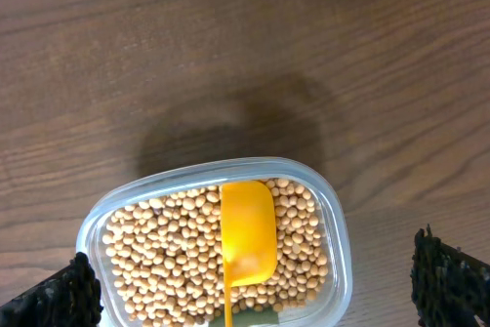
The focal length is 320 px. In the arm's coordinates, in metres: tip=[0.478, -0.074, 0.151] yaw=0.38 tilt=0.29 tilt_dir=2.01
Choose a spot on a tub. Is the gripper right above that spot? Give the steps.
Tub: pixel (334, 230)
Spot straight below the gripper: (246, 197)
Offset right in the picture ≈ 0.052 m
Offset up in the picture ≈ -0.019 m
Picture right, in the arm's axes = (cos(yaw), sin(yaw)) = (cos(0.38), sin(0.38)) = (0.929, 0.371)
Picture up, in the arm's axes = (-sin(yaw), cos(yaw)) = (-0.371, 0.929)
Move = offset right × picture right + offset up × picture up = 0.052 × (0.929, 0.371) + (-0.019) × (-0.371, 0.929) = (0.055, 0.002) m
Target = tip + move = (0.478, -0.074) + (0.055, 0.002) = (0.533, -0.072) m
Length of the move = √(0.055² + 0.002²) = 0.055 m
Lined up (within 0.02 m)? 0.055 ≥ 0.02, so no
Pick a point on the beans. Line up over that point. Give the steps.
Beans: pixel (168, 261)
Spot straight below the gripper: (246, 197)
Offset right in the picture ≈ -0.050 m
Offset up in the picture ≈ -0.046 m
Picture right, in the arm's axes = (cos(yaw), sin(yaw)) = (cos(0.38), sin(0.38)) = (0.929, 0.371)
Picture up, in the arm's axes = (-sin(yaw), cos(yaw)) = (-0.371, 0.929)
Move = offset right × picture right + offset up × picture up = -0.050 × (0.929, 0.371) + (-0.046) × (-0.371, 0.929) = (-0.029, -0.061) m
Target = tip + move = (0.478, -0.074) + (-0.029, -0.061) = (0.449, -0.135) m
Length of the move = √((-0.029)² + (-0.061)²) = 0.068 m
Lined up before moving (within 0.02 m)? 0.068 ≥ 0.02, so no
